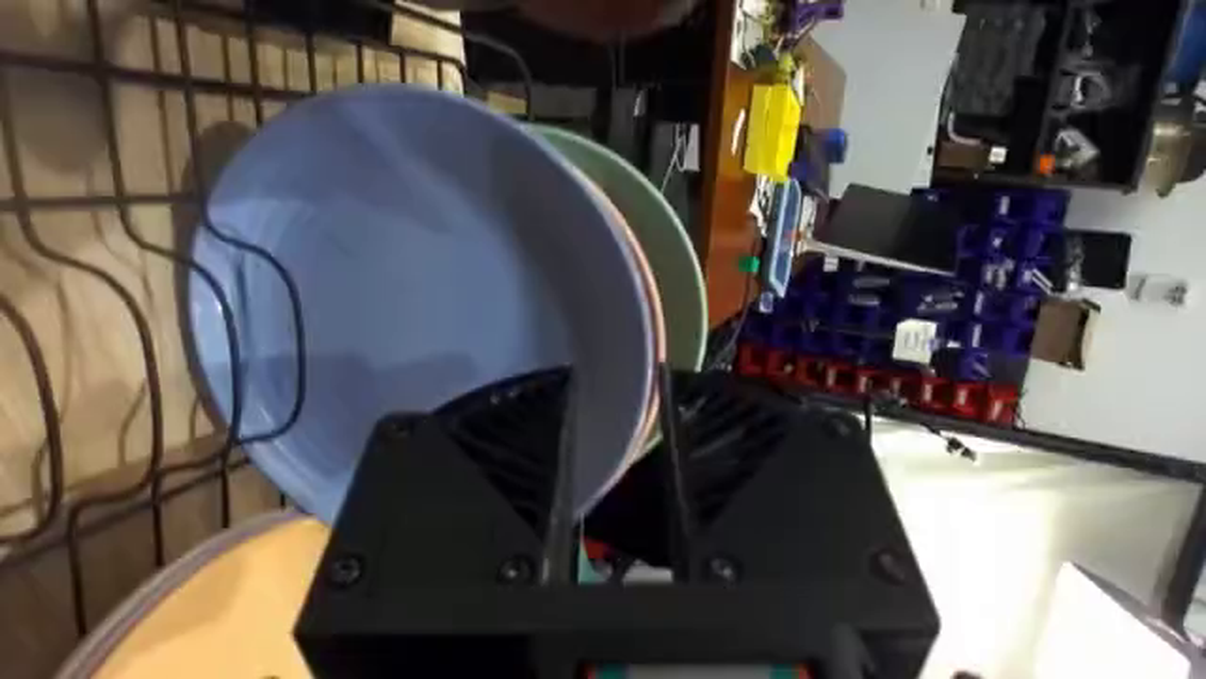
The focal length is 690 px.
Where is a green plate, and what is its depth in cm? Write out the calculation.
Pixel: (664, 238)
Edge pixels: (583, 136), (705, 342)
Size in pixels = √((705 − 583)² + (342 − 136)²) = 239 px
True size ≈ 10.5 cm
Distance = focal length × true size / size in pixels = 690 × 10.5 / 239 = 30.3 cm
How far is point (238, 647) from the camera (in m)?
0.269
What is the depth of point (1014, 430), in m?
2.274
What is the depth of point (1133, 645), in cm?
197.7
